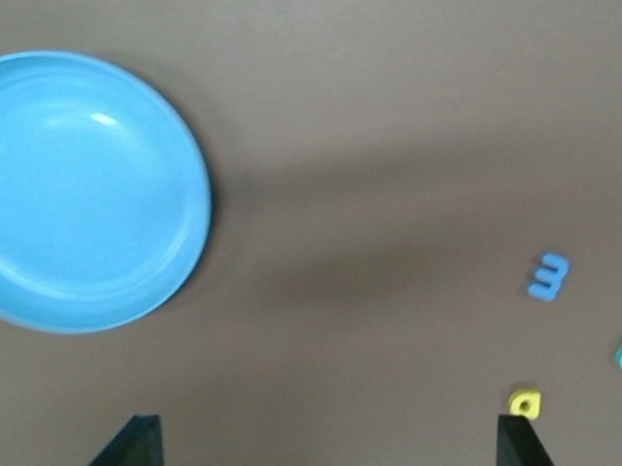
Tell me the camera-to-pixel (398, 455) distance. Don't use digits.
four hundred ninety millimetres
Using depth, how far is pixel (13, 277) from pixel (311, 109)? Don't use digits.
two hundred forty-nine millimetres
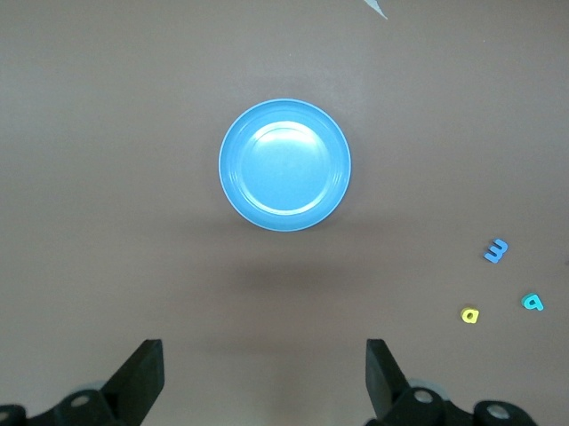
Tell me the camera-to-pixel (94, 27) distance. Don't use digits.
five hundred six millimetres
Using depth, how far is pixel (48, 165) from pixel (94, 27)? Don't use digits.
two hundred twenty-six millimetres
